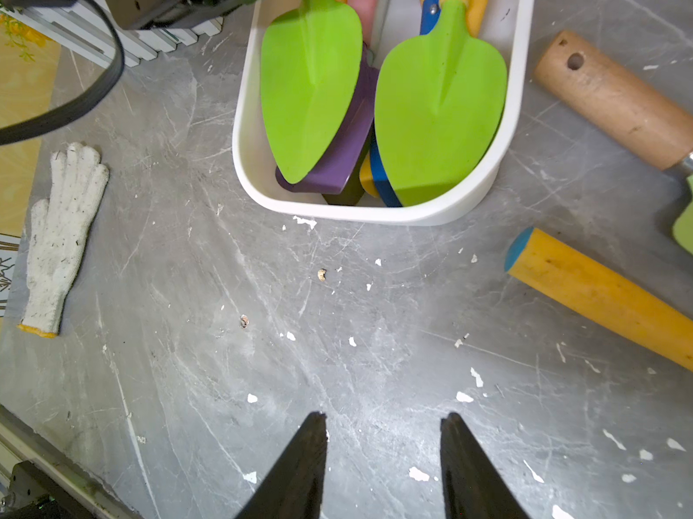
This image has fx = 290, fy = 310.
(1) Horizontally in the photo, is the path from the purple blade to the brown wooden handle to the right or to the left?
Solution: Right.
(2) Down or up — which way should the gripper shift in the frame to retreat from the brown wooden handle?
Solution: Down.
